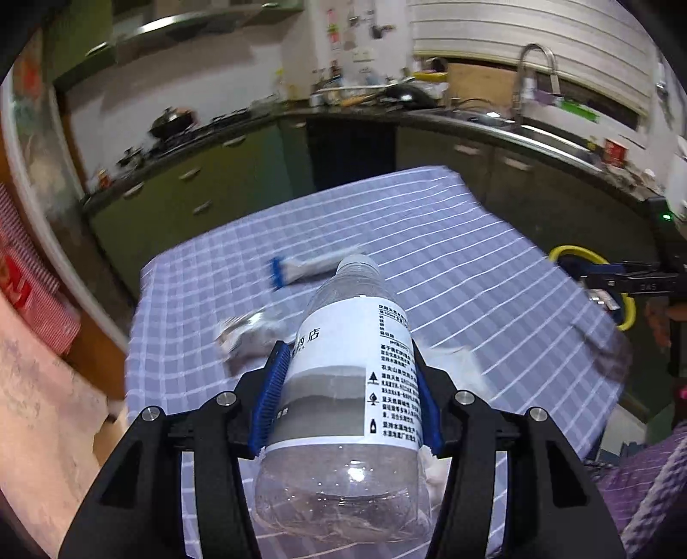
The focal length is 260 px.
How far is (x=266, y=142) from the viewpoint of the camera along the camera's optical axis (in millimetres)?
1414

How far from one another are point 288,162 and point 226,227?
1.341 meters

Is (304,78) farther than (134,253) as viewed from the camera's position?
Yes

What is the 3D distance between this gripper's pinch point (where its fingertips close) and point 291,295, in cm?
20.7

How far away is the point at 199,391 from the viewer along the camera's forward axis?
0.775 feet

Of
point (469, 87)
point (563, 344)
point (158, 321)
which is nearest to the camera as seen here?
point (563, 344)

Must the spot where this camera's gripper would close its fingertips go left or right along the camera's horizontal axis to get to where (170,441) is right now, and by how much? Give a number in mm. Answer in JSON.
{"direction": "left", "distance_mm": 52}

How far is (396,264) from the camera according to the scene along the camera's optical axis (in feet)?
1.144

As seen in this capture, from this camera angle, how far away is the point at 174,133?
3.818 ft

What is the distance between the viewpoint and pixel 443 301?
0.295m

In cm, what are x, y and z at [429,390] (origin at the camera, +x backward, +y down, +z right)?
(-7.9, 3.6, 3.0)

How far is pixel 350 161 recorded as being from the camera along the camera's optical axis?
1201 mm

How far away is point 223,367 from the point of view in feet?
0.845

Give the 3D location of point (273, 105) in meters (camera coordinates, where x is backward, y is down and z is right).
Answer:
(-1.680, -1.384, -0.527)

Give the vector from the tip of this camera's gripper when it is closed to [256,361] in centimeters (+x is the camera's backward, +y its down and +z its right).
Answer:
(-13.1, 4.8, -8.9)

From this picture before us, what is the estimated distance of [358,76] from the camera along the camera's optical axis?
1.258 meters

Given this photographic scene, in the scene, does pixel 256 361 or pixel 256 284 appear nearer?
pixel 256 361

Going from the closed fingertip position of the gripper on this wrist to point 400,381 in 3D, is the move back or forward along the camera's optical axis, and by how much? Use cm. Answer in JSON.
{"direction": "back", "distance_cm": 5.0}

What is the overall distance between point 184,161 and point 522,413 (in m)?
1.597

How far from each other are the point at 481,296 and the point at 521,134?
86.3cm

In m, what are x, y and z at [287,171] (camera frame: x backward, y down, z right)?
(-1.630, -0.746, -0.352)

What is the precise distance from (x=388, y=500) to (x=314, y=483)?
0.020 metres

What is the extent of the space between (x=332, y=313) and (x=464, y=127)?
90.0 cm

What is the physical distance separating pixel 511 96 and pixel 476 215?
3.318ft

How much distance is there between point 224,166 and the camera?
1316mm

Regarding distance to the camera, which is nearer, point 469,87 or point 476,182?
point 476,182

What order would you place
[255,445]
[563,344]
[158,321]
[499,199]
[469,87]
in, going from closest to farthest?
1. [255,445]
2. [563,344]
3. [158,321]
4. [499,199]
5. [469,87]
